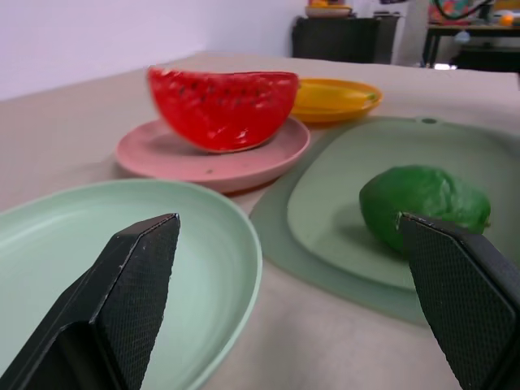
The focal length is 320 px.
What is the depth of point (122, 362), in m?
0.063
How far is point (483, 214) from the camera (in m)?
0.161
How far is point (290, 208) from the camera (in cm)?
23.7
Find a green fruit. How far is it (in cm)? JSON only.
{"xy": [422, 207], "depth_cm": 16.2}
